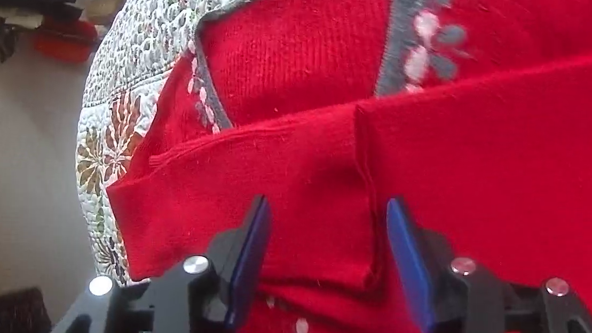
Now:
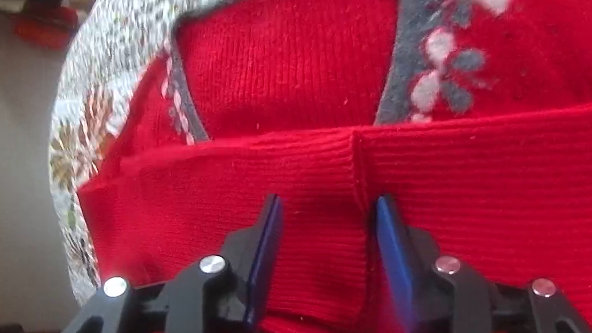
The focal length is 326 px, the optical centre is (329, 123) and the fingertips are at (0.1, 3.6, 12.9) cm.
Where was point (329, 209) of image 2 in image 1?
[337, 177]
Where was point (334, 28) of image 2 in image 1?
[339, 18]
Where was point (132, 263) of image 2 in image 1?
[161, 253]
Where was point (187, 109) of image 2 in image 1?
[212, 102]
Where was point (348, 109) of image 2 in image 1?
[353, 86]
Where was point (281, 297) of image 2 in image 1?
[298, 264]
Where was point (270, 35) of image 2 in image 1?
[284, 29]
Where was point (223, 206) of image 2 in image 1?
[247, 185]
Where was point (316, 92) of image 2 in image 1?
[325, 75]
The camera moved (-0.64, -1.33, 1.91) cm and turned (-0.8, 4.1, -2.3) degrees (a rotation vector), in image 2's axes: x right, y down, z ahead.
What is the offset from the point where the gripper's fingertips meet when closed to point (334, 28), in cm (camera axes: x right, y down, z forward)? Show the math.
Same point in image 1: (339, 18)
Lens distortion: too large to triangulate
Depth: about 13.7 cm
Right of the camera = (x - centre x) * depth / focal length = (334 - 329) * 13.7 / 326 = 0.2 cm
Down from the camera = (y - centre y) * depth / focal length = (28 - 123) * 13.7 / 326 = -4.0 cm
Offset = (right, down, depth) - fingertips = (0.2, -4.0, 13.7) - (0.1, 3.6, 12.9) = (0.1, -7.6, 0.8) cm
Between the fingers? no
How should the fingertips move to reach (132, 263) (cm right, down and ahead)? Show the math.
Same point in image 1: (161, 253)
Lens distortion: too large to triangulate
Depth: about 25.0 cm
Right of the camera: about -18.9 cm
Down from the camera: about 13.5 cm
Offset = (right, down, depth) - fingertips = (-18.9, 13.5, 25.0) - (0.1, 3.6, 12.9) = (-19.0, 9.9, 12.1) cm
Between the fingers? no
